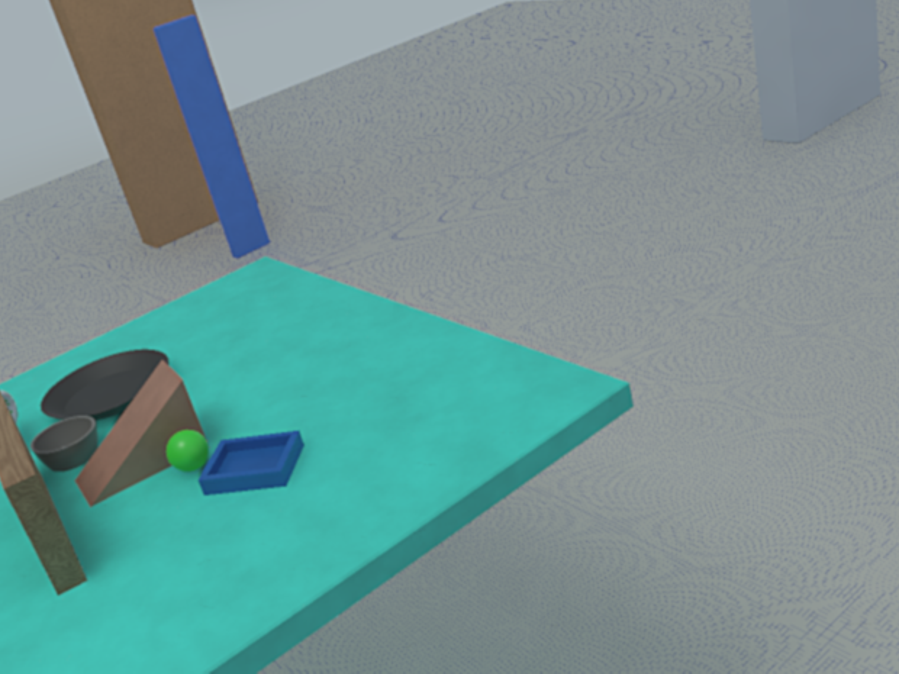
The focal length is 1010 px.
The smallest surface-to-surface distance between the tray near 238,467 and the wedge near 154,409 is 3 cm.
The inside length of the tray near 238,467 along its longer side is 7 cm.
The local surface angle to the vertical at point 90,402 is 90 deg.
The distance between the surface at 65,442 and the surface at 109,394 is 10 cm.
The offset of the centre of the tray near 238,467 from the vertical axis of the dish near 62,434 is 24 cm.
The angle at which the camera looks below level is 26 deg.
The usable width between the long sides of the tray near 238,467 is 5 cm.
